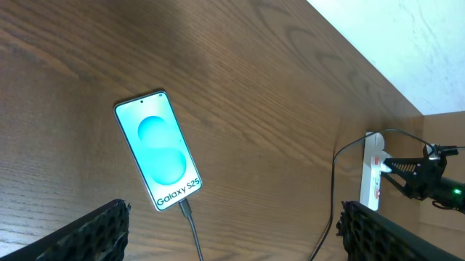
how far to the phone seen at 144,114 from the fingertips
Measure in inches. 9.3
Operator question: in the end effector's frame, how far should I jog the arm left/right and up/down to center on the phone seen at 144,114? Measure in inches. left: 4.4; down: 1.6
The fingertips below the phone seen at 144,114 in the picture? yes
